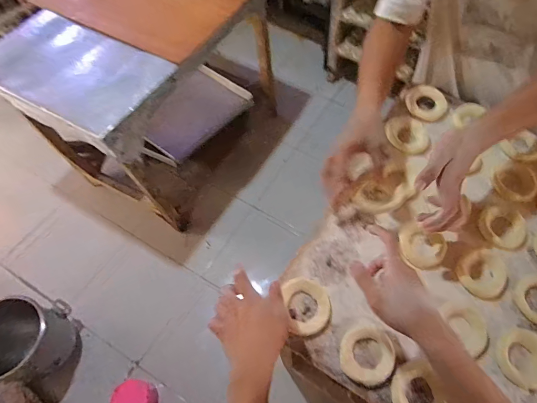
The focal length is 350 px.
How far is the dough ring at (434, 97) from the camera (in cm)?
75.3
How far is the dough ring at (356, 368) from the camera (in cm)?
51.7
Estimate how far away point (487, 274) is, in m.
0.568
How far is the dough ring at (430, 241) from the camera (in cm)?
60.2
